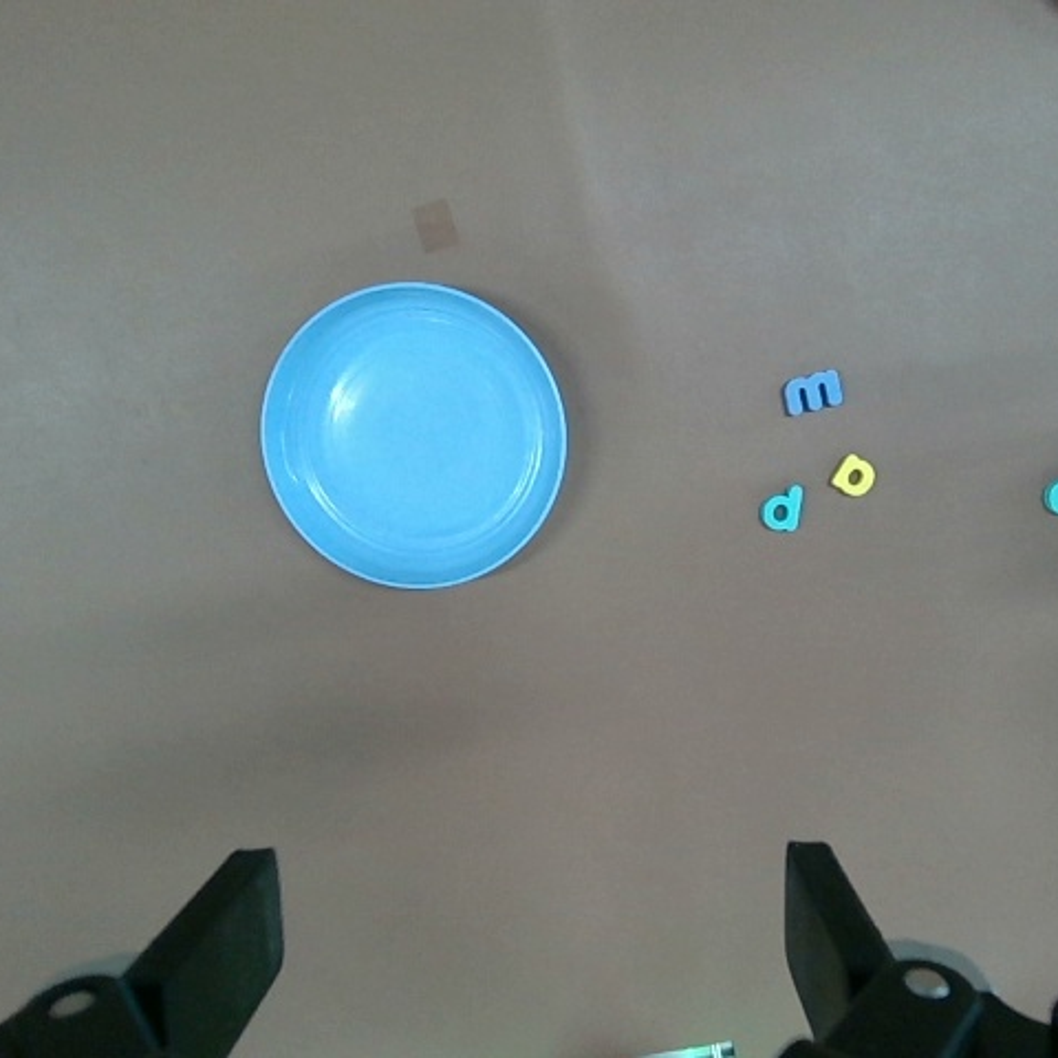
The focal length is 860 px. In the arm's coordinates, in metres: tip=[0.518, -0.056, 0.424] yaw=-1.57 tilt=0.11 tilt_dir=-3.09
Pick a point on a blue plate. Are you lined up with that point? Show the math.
Blue plate: at (415, 413)
Where the gripper would land: (572, 507)
Gap right in the image: about -0.103 m
Gap up in the image: about 0.066 m
Image right, in the arm's axes = (cos(yaw), sin(yaw)) = (cos(-1.57), sin(-1.57)) = (0.001, -1.000)
Image up, in the arm's axes = (-sin(yaw), cos(yaw)) = (1.000, 0.001)
Move = gap right * image right + gap up * image up = -0.103 * (0.001, -1.000) + 0.066 * (1.000, 0.001) = (0.066, 0.103) m
Target = tip + move = (0.518, -0.056) + (0.066, 0.103) = (0.584, 0.047) m
Distance to move = sqrt(0.066^2 + 0.103^2) = 0.122 m
Lined up (within 0.02 m)? 0.122 >= 0.02, so no
